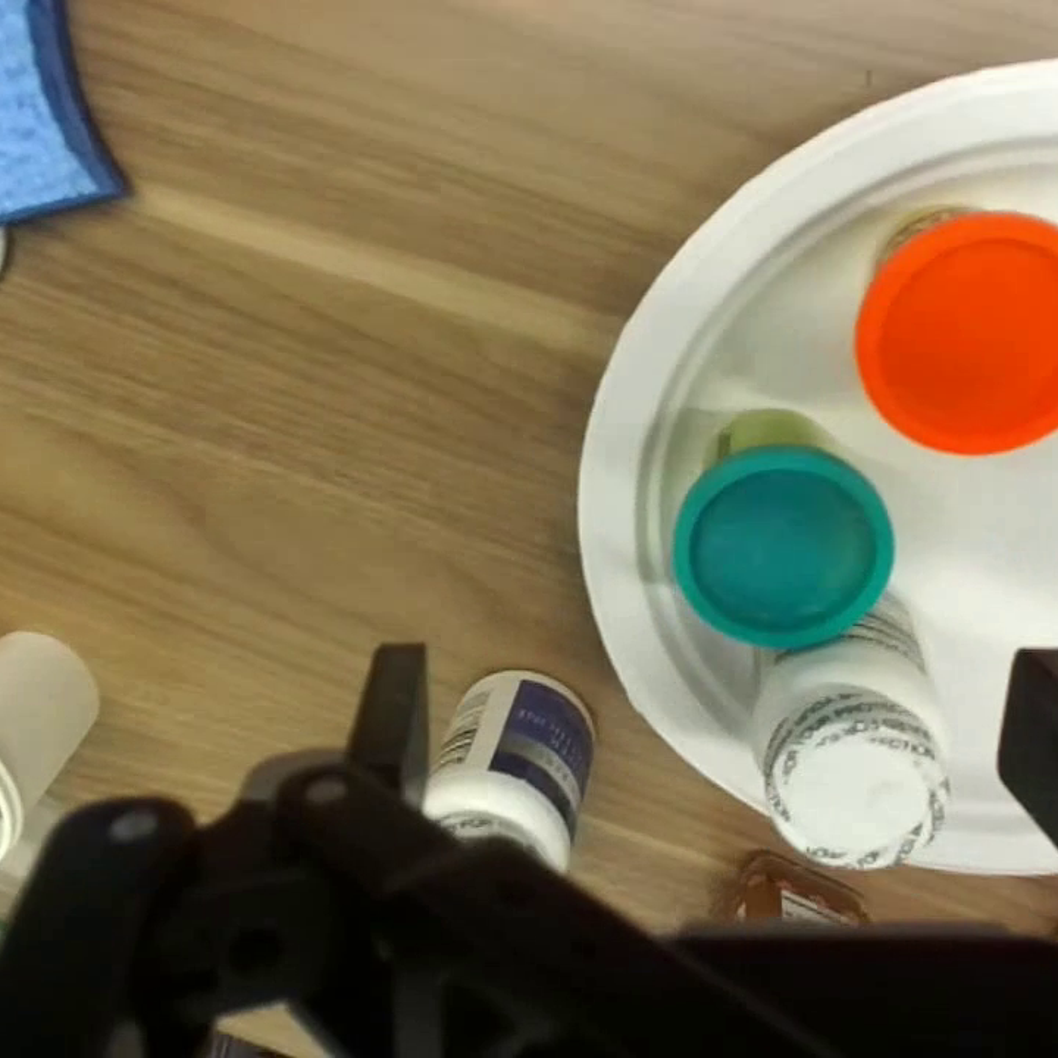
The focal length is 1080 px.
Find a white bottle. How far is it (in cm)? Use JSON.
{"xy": [847, 717], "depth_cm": 23.7}
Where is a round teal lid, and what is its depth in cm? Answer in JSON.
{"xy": [782, 526], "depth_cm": 25.0}
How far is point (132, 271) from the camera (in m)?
0.315
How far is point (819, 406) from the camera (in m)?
0.288
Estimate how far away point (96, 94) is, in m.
0.295
